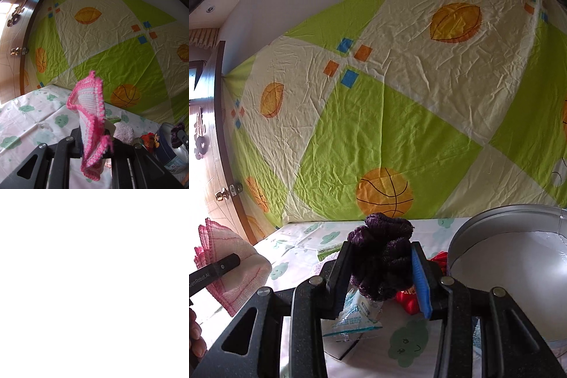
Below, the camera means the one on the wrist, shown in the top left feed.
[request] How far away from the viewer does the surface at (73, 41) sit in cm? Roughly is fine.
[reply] approx. 39 centimeters
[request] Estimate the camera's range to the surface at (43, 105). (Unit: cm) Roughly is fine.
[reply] approx. 32 centimeters
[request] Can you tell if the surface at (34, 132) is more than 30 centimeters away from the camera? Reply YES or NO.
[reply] NO
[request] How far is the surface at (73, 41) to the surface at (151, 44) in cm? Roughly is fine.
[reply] approx. 39 centimeters
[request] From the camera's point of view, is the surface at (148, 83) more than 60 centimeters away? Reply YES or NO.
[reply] NO
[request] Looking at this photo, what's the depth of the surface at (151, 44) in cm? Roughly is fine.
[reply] approx. 30 centimeters
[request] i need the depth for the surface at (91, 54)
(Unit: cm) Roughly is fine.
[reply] approx. 40 centimeters
